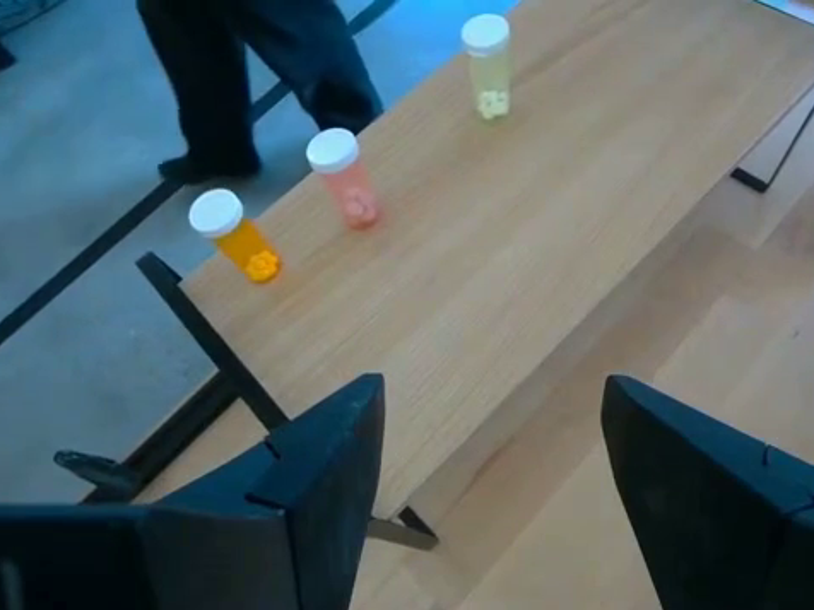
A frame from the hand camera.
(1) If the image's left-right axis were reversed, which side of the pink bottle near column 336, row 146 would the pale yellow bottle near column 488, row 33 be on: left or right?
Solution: Left.
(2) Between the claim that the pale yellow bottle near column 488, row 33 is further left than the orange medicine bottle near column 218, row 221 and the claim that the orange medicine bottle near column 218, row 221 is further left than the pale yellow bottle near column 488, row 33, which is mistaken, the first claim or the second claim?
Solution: The first claim.
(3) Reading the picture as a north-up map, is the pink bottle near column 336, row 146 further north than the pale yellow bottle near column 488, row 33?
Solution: No.
